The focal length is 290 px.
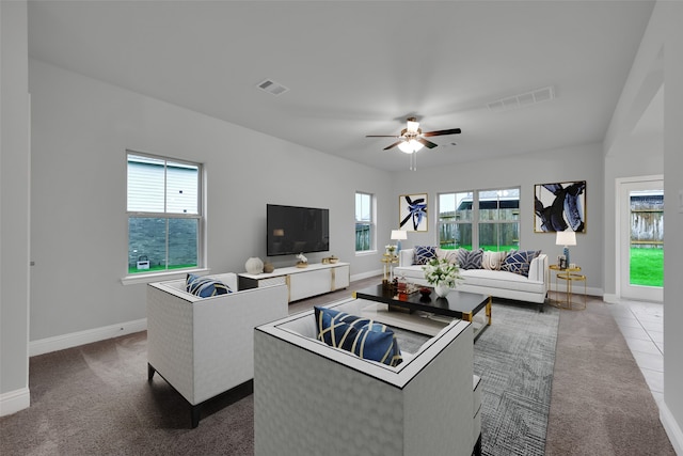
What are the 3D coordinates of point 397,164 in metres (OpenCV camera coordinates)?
(1.34, -1.50, 6.99)

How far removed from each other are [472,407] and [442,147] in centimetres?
497

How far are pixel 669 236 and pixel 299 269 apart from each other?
4.09m

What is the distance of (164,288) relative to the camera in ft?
6.97

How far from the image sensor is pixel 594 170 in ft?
17.3

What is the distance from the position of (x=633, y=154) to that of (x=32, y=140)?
7658mm

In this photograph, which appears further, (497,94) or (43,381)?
(497,94)

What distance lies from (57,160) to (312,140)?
330 cm

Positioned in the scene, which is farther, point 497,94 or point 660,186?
point 660,186

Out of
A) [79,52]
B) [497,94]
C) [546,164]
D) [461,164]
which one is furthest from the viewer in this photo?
[461,164]

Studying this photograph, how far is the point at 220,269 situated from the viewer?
4.20 m

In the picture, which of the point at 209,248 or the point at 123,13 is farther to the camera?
the point at 209,248

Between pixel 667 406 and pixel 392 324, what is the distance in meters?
2.16

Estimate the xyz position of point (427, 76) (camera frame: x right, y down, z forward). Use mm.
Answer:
(865, -1526, 2949)

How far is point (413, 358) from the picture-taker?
1.02m

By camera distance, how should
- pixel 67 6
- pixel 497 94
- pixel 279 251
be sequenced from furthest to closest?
pixel 279 251 → pixel 497 94 → pixel 67 6

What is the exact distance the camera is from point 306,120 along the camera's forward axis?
417cm

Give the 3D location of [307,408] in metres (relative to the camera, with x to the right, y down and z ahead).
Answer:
(-0.12, 0.67, 1.09)

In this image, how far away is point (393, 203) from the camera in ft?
25.8

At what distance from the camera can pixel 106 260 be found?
318cm

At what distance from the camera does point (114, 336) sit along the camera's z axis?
3199 millimetres

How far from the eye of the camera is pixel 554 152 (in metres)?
5.64

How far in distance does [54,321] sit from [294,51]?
136 inches
